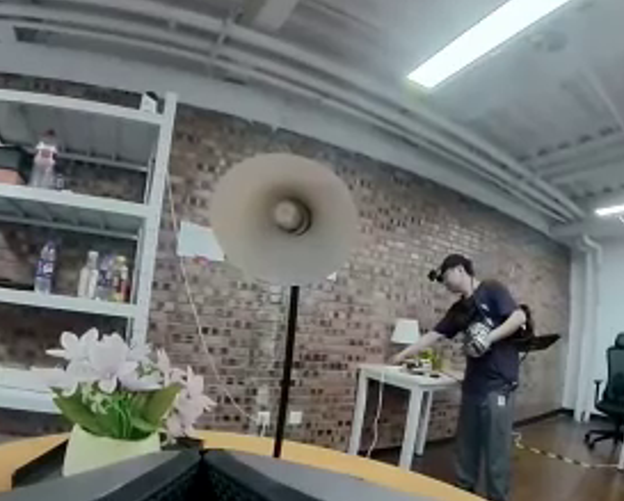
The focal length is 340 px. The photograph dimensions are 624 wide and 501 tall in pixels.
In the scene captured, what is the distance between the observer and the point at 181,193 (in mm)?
1958

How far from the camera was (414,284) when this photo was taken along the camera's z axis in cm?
289.7

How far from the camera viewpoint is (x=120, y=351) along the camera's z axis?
33.1cm

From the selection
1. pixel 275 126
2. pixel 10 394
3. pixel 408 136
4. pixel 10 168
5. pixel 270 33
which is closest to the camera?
pixel 10 394

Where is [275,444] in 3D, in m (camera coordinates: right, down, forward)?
(-0.041, 0.281, 0.459)

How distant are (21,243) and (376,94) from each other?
8.207ft

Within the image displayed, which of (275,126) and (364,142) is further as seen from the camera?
(364,142)

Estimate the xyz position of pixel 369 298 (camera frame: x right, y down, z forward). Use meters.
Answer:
(0.427, 0.348, 2.610)

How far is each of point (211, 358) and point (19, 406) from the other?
1137mm

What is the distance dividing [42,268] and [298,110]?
2.039 m

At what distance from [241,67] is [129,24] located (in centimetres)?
71.3

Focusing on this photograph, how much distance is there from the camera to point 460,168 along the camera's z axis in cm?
343.6

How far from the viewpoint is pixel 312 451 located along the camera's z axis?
73.3 cm

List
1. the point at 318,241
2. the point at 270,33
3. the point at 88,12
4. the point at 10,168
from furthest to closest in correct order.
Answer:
the point at 270,33
the point at 88,12
the point at 10,168
the point at 318,241

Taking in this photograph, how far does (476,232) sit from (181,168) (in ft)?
9.316

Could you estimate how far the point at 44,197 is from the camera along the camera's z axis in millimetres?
1052

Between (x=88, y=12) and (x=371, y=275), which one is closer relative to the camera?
(x=88, y=12)

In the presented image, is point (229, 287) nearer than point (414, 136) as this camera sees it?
Yes

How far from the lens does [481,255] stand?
136.83 inches

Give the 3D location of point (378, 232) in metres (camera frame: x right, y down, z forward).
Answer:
(0.509, -0.141, 2.743)

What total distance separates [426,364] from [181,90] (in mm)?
2438

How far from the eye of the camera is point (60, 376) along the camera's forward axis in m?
0.302

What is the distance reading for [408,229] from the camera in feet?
9.598
